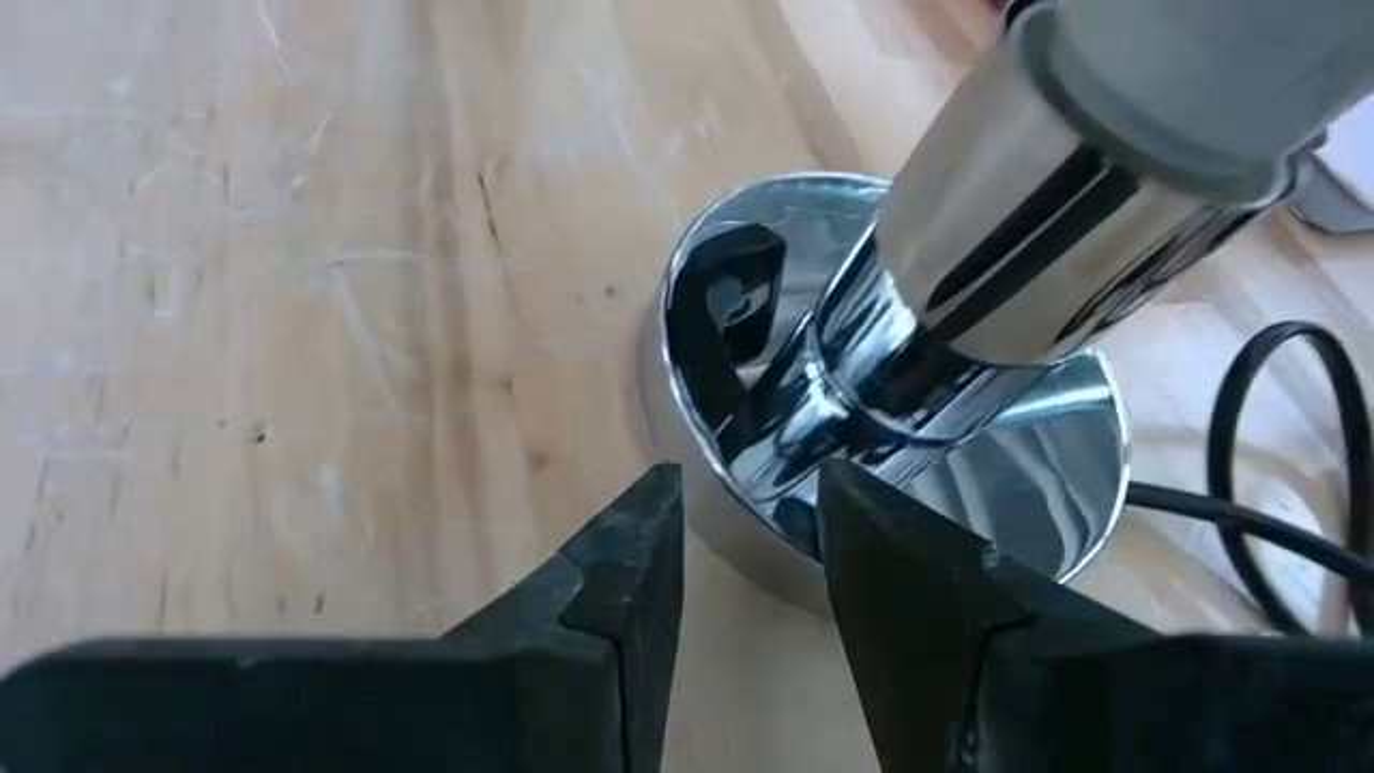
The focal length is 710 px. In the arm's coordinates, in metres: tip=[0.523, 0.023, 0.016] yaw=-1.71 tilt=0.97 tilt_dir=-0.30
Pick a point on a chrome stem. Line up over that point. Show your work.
Chrome stem: at (1010, 205)
Spot straight below the gripper: (745, 513)
Gap right in the picture ≈ 0.016 m
Gap up in the picture ≈ 0.015 m
Picture right, in the arm's axes = (cos(yaw), sin(yaw)) = (cos(-1.71), sin(-1.71)) = (-0.139, -0.990)
Picture up, in the arm's axes = (-sin(yaw), cos(yaw)) = (0.990, -0.139)
Move = gap right × picture right + gap up × picture up = 0.016 × (-0.139, -0.990) + 0.015 × (0.990, -0.139) = (0.013, -0.018) m
Goal = tip + move = (0.523, 0.023) + (0.013, -0.018) = (0.536, 0.005) m
Distance to move = √(0.013² + (-0.018)²) = 0.022 m
Lined up before the move (within 0.02 m)? 0.022 ≥ 0.02, so no
